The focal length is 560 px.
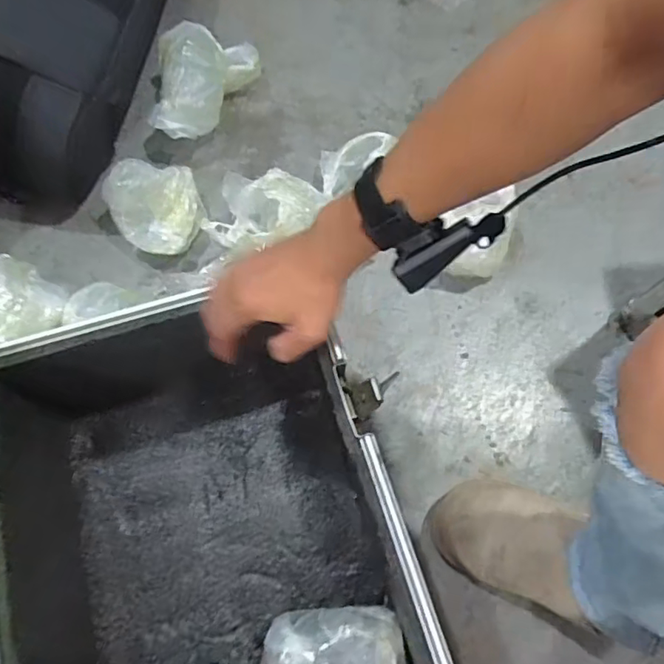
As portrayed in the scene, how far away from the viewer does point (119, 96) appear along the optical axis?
767 mm

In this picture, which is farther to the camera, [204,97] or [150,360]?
[204,97]

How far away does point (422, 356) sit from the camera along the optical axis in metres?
0.751

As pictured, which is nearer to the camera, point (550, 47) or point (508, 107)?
point (550, 47)

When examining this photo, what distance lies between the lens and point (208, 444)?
668 millimetres

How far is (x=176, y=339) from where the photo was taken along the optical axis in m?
0.607

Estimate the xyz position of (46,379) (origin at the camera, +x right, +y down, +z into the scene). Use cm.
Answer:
(-30.5, 5.1, 59.5)

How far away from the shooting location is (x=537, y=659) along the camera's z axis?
0.622m

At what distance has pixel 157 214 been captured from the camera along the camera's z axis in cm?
77.0

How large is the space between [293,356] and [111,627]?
0.386m

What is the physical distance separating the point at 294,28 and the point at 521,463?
79.7 cm

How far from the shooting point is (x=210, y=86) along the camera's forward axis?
82.9 centimetres

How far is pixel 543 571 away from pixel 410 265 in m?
0.370

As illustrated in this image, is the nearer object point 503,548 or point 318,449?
point 503,548

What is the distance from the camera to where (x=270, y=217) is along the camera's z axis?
811 mm

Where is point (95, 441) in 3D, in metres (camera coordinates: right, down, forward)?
(-0.284, 0.131, 0.671)

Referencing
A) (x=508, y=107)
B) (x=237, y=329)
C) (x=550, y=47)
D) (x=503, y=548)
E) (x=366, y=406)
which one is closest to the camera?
(x=550, y=47)

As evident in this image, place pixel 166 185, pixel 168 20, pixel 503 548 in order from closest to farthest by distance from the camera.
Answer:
pixel 503 548 < pixel 166 185 < pixel 168 20

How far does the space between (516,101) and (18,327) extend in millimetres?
599

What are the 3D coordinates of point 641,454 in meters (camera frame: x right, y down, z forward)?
(0.157, 0.062, 0.284)

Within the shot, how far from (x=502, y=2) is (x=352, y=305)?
65.4 cm

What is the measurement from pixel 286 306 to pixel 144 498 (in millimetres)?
343

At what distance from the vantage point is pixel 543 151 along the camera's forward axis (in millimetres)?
343
